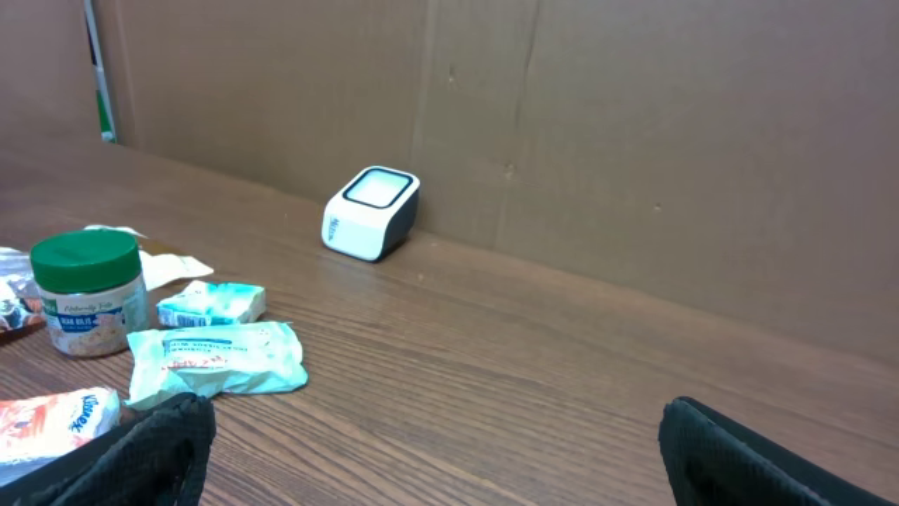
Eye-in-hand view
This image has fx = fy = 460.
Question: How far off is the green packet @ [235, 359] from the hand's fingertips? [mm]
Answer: 295 millimeters

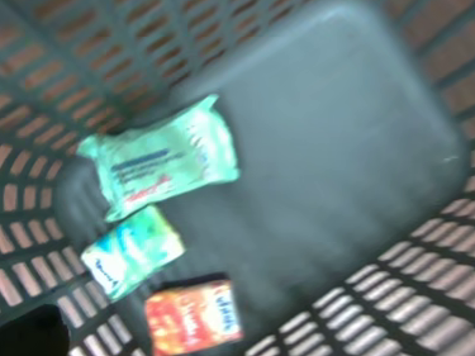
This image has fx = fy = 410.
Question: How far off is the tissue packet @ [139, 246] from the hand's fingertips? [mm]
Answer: 274 millimeters

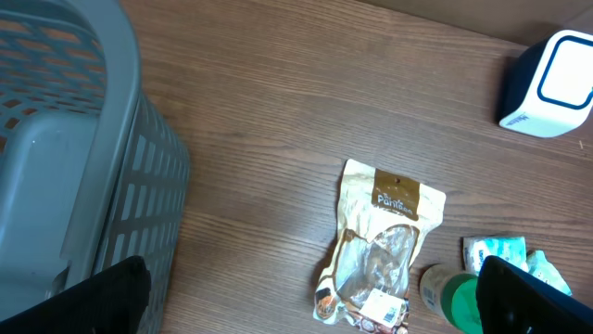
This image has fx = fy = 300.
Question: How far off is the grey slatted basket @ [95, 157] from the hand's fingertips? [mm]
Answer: 126 millimeters

